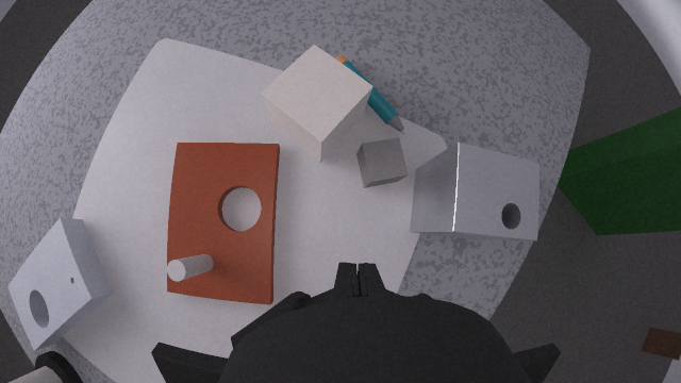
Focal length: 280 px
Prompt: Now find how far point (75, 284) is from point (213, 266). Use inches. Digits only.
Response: 6

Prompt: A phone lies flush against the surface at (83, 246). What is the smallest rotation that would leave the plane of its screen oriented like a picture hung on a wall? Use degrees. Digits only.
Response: 0

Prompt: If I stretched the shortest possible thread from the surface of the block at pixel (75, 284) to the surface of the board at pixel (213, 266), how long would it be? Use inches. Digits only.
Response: 3

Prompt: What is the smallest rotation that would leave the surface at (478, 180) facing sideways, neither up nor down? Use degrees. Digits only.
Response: 90

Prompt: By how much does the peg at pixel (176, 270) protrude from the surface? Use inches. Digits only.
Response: 2

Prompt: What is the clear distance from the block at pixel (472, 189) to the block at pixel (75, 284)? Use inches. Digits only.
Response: 11

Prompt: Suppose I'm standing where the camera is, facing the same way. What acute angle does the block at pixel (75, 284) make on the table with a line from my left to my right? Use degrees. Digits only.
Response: 35

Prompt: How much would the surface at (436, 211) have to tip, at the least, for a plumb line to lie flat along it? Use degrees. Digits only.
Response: 0

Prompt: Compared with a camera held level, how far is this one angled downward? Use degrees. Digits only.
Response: 81

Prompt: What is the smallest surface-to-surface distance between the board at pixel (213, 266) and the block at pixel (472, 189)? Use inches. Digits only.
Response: 4

